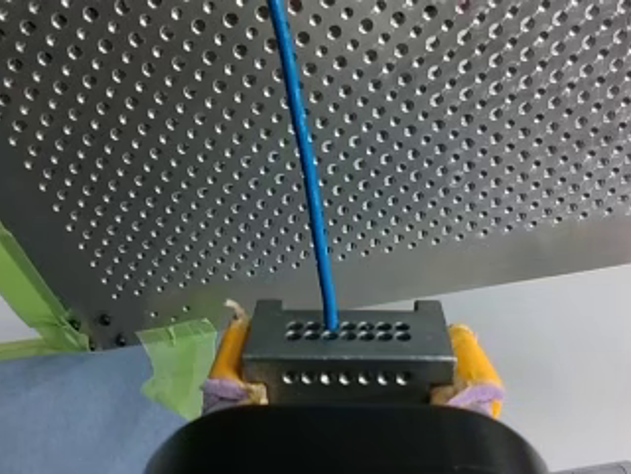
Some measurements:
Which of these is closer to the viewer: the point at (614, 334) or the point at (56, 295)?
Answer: The point at (56, 295)
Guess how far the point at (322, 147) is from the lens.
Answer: 43.0 cm
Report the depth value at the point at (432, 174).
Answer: 44.9 cm
